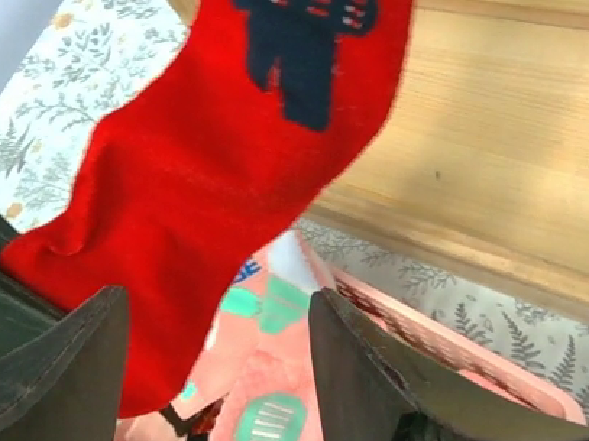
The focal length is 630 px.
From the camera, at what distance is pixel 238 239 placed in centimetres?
19.8

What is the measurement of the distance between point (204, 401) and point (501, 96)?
33.1 centimetres

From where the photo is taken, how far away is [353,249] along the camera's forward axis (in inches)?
20.10

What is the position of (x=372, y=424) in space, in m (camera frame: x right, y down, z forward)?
(0.011, 0.029, 0.089)

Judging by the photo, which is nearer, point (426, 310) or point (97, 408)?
point (97, 408)

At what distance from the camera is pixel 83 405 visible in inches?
3.85

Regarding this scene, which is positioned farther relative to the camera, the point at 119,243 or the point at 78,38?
the point at 78,38

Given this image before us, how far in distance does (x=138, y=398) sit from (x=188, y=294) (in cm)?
3.8

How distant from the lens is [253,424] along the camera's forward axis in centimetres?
42.4

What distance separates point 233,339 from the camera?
452 millimetres

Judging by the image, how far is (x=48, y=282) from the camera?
202 millimetres

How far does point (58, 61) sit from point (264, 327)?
0.51 meters

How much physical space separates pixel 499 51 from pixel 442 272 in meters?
0.19

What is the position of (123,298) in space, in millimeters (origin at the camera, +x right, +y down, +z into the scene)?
(-39, 18, 138)

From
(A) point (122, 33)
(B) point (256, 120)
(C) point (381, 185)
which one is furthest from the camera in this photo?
(A) point (122, 33)

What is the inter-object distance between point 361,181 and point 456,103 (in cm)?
9.9

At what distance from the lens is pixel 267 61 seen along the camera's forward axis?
0.569 feet

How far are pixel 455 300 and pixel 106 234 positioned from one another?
0.33 meters

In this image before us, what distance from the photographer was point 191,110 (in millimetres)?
186

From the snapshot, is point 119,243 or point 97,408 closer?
point 97,408

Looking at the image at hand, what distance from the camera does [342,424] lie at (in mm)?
109

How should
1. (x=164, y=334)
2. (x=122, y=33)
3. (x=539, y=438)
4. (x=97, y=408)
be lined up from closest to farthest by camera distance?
(x=539, y=438)
(x=97, y=408)
(x=164, y=334)
(x=122, y=33)

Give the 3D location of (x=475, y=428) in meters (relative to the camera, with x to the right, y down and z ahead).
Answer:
(0.019, 0.022, 0.069)
